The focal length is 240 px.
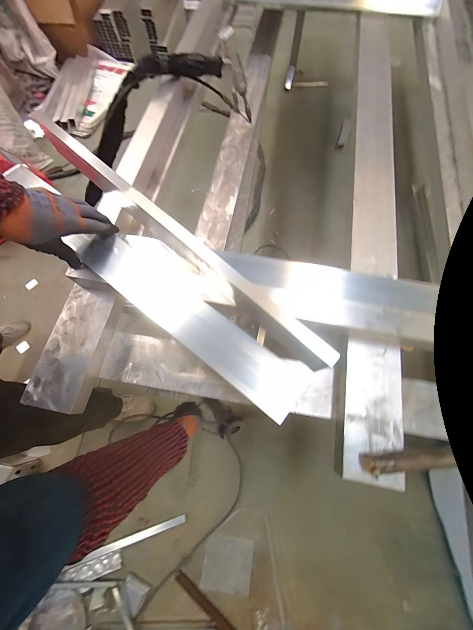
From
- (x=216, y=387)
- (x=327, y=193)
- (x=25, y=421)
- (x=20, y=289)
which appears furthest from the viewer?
(x=327, y=193)

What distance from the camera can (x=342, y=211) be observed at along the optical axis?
1519 mm

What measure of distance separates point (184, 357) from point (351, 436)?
13.55 inches

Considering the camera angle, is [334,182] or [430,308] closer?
[430,308]

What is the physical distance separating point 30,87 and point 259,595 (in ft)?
11.148

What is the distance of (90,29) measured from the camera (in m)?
1.761

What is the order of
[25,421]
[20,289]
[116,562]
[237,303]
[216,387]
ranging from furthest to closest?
1. [20,289]
2. [116,562]
3. [25,421]
4. [216,387]
5. [237,303]

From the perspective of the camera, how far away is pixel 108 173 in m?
0.439

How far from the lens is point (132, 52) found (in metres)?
1.859

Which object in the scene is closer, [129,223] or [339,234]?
[129,223]

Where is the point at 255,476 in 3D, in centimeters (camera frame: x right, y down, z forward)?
(8.6, 72.8, 107.2)

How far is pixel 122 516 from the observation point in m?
0.354

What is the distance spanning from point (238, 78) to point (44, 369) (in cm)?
93.1

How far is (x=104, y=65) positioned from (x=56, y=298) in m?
1.883

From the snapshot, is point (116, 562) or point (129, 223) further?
point (116, 562)

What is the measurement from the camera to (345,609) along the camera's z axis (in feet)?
2.763

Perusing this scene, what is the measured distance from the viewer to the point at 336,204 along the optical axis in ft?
5.107

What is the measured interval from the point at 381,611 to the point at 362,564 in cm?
20.4

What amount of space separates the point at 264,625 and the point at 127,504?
1.011m

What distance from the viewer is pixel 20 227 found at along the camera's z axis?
355mm

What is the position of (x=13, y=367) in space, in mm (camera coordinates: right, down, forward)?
(-1086, 255, 1162)

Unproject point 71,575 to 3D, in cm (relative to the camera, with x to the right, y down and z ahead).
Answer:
(-63.3, 100.1, 91.3)

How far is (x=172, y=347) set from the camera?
509 millimetres
